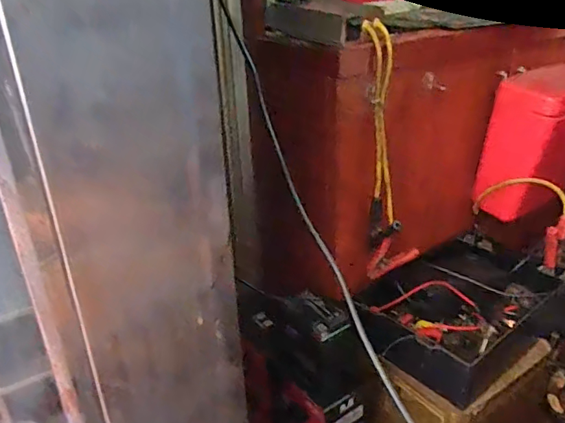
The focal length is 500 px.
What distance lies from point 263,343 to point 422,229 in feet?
1.21

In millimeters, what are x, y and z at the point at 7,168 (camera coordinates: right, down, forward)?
(-155, -24, 279)

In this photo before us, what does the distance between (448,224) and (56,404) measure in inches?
29.27

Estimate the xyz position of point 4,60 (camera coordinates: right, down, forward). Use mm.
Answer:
(-145, -79, 259)

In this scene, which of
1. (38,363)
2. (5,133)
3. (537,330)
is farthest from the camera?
(537,330)

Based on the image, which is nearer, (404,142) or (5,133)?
(5,133)

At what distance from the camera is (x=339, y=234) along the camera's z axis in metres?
0.78

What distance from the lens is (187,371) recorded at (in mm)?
401

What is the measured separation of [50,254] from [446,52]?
64.6cm

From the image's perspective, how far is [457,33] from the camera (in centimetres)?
74.3

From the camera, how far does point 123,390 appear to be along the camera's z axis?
37.6 centimetres

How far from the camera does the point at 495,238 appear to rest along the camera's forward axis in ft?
3.04

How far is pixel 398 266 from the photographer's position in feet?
2.65

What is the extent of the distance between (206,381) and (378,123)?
1.450 feet

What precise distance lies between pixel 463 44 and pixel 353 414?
1.984ft

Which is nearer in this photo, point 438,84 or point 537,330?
point 438,84

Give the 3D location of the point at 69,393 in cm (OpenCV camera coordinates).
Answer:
(-15.2, 13.0, 35.3)

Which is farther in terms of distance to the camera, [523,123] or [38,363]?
[523,123]

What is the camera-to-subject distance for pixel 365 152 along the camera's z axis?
2.478 feet

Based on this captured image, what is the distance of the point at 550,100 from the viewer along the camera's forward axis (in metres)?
0.74

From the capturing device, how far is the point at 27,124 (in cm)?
27.8

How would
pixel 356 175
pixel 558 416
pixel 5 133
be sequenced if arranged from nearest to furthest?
pixel 5 133 < pixel 356 175 < pixel 558 416

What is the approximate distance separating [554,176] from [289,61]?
0.49 metres
